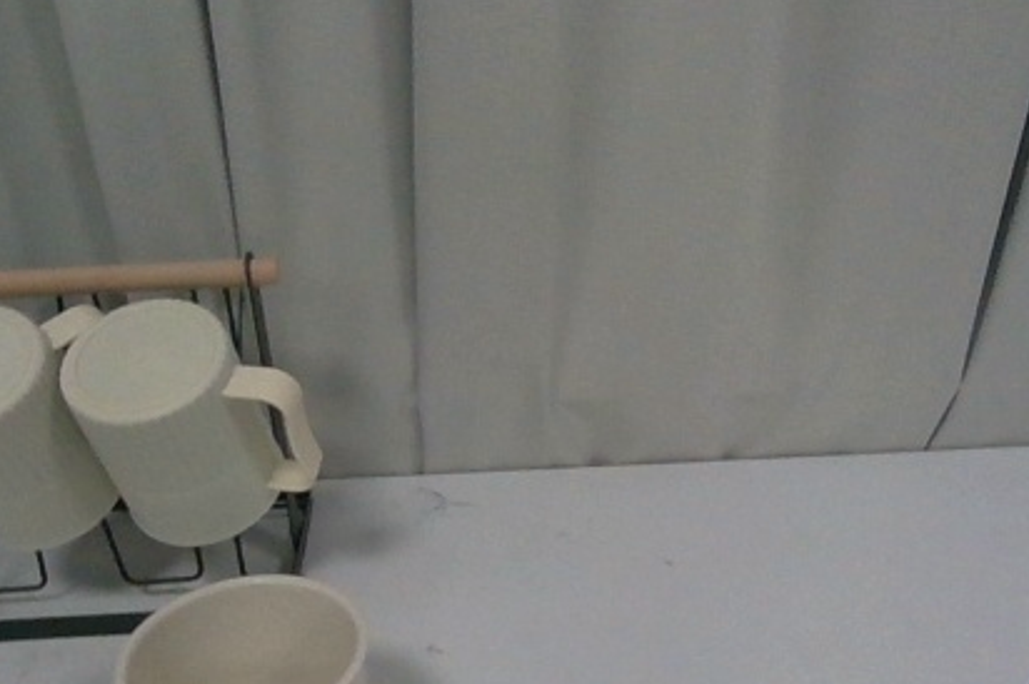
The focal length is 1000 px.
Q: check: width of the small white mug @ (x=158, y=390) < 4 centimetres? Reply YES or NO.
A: NO
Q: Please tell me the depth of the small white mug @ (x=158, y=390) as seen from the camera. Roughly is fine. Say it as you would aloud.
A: forty-two centimetres
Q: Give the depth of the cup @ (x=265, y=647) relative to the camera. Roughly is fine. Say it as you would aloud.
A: forty-four centimetres
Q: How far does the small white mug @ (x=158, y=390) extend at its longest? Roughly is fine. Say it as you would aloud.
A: twelve centimetres
